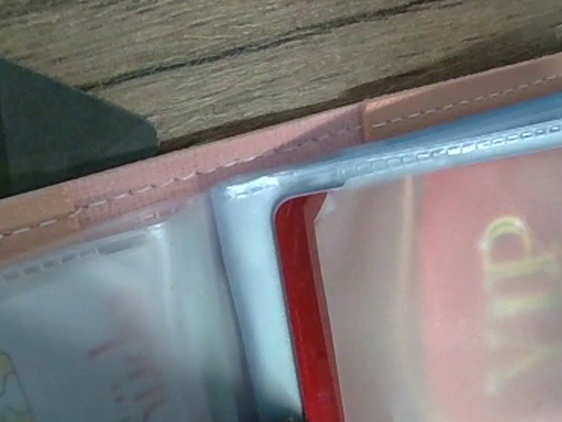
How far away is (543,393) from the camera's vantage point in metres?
0.094

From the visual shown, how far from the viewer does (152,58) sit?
7.7cm

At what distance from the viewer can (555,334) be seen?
0.091 meters

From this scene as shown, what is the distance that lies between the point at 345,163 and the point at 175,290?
0.028m

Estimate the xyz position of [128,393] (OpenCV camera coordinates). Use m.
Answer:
(-0.020, 0.024, 0.077)

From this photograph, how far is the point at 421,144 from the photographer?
8.2 centimetres

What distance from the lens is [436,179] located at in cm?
8.1

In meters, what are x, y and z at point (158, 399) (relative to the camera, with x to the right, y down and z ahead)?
(-0.016, 0.025, 0.079)

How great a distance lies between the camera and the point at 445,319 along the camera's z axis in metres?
0.087

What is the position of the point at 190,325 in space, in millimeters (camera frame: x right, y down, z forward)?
(-12, 15, 80)

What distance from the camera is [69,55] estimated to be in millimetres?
73

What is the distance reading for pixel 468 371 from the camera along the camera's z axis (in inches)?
3.56

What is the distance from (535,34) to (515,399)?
0.061 meters

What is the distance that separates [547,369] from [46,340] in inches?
2.93

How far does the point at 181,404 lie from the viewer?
3.17 inches

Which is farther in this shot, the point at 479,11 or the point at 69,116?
the point at 479,11

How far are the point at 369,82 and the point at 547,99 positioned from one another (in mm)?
28

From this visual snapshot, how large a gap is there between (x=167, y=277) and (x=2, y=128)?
2.7 cm

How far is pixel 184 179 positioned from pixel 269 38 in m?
0.023
